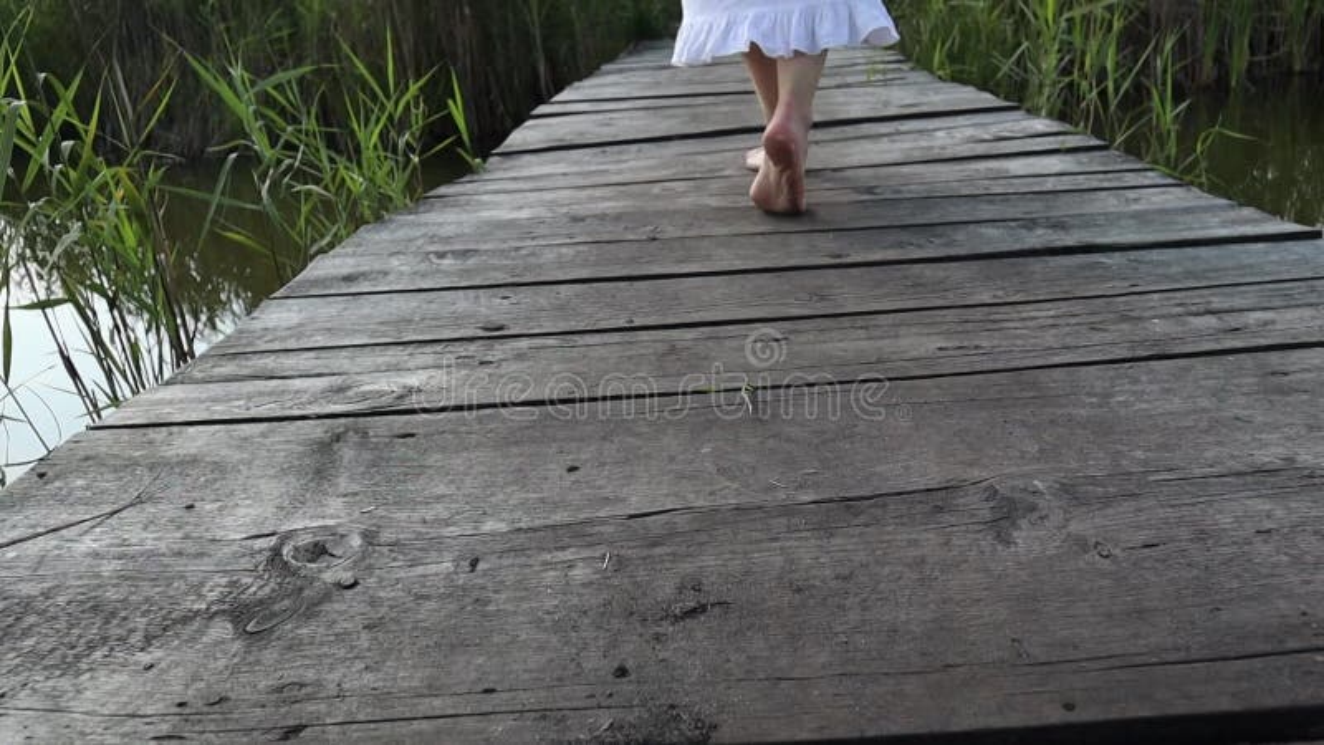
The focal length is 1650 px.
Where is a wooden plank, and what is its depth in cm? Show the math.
Pixel: (790, 255)
Edges: (285, 288), (1311, 230)
Apparent size = sqrt((1311 - 285)^2 + (288 - 230)^2) = 1028 px
Physical size ≈ 150.0 cm
Distance = focal length * physical size / apparent size = 1650 * 150.0 / 1028 = 240.8 cm
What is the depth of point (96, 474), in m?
1.77
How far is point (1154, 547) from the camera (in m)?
1.60
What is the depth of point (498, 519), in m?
1.69
